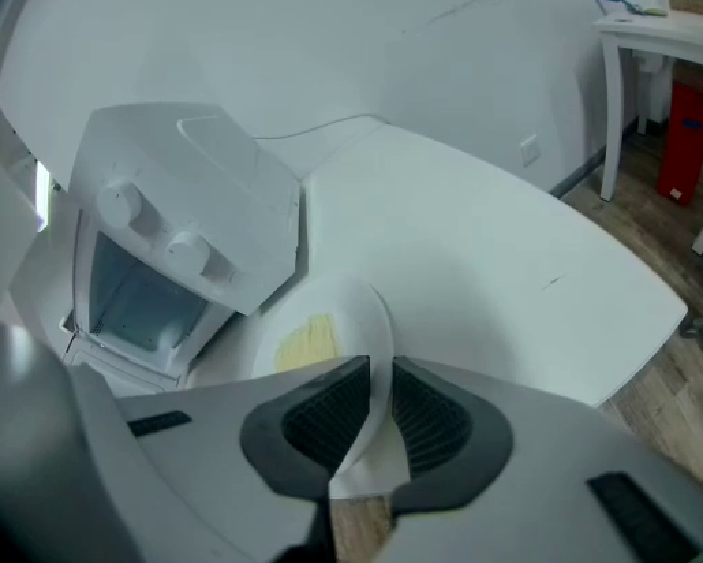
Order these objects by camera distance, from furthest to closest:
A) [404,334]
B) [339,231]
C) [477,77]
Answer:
1. [477,77]
2. [339,231]
3. [404,334]

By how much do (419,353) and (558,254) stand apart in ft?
0.324

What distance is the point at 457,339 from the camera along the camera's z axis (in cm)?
10.3

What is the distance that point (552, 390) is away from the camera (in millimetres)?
61

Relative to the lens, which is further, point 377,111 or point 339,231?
point 377,111

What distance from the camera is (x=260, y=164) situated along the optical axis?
311mm

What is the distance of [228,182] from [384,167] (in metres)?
0.195

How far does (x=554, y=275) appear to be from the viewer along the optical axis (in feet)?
0.257

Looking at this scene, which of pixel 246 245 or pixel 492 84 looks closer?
pixel 246 245

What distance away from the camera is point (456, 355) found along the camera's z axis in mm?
100

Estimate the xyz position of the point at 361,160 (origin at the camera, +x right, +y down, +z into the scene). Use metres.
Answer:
(0.012, -0.207, 0.320)

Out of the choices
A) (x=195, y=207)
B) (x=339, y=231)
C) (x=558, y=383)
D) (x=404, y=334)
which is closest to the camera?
(x=558, y=383)

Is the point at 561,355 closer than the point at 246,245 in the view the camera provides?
Yes

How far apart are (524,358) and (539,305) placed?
2.8 centimetres

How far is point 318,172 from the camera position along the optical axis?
1.403ft

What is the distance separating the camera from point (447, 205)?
0.151 metres

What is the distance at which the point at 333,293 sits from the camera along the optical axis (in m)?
0.170

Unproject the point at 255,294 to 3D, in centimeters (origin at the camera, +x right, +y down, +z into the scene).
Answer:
(-10.9, 1.6, 23.1)

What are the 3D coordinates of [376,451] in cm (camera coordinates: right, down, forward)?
(1.2, 11.0, 11.4)

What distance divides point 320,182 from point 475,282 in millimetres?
367

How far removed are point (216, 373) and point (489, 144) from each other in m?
0.912

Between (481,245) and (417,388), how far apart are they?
0.313 ft

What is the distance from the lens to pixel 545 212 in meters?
0.092
